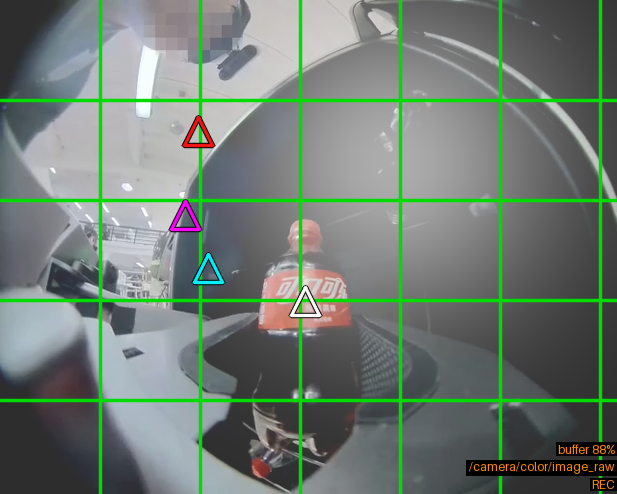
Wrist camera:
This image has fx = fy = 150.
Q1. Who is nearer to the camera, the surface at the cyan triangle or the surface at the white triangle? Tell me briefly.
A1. The surface at the white triangle is closer.

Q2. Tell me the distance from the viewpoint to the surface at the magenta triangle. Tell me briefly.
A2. That's 19.7 cm.

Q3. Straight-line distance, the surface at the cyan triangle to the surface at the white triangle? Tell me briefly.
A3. ~23.9 cm

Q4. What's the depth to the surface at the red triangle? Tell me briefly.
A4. Its depth is about 141.3 cm.

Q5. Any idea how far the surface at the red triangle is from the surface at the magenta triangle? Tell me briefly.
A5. I'd say 233.1 cm.

